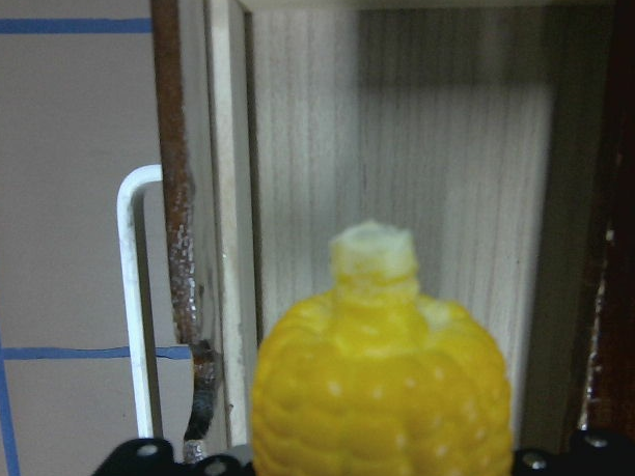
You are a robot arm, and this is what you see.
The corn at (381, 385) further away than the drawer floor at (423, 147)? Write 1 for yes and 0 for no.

0

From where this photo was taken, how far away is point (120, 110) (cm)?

Maybe 34.9 cm.

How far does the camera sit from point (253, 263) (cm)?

Its depth is about 23.4 cm.

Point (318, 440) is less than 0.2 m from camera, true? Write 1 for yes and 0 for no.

1

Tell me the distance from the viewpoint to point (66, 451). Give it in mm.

I'd estimate 398 mm.

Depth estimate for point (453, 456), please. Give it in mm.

I'd estimate 95 mm.

